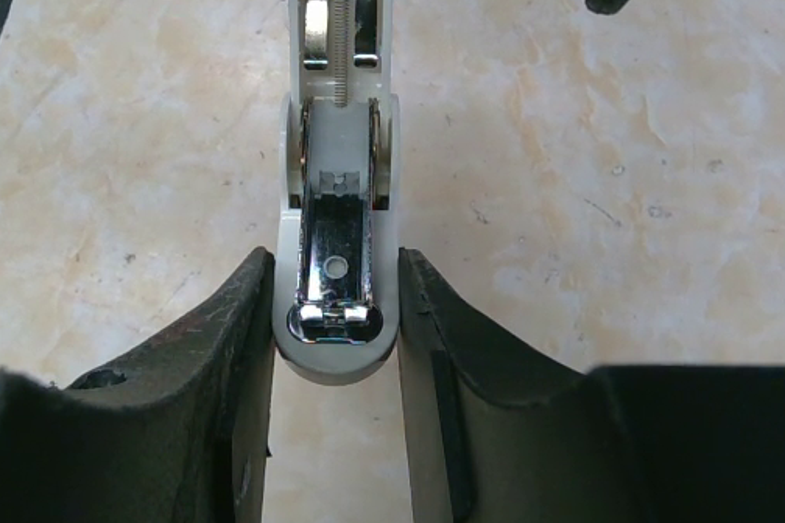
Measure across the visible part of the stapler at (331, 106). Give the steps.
True span ≈ 2.5 cm
Edge pixels: (289, 105), (398, 109)
Span in the image = sqrt((398 - 289)^2 + (109 - 105)^2) = 109 px
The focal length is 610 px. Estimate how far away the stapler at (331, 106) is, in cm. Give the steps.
Distance from the camera = focal length * true span / span in the image = 610 * 2.5 / 109 = 14.0 cm
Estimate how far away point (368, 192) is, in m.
0.135
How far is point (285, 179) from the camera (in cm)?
13.6
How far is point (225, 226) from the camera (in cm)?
26.0
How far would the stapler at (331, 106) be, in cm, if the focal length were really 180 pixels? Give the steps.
Distance from the camera = focal length * true span / span in the image = 180 * 2.5 / 109 = 4.1 cm
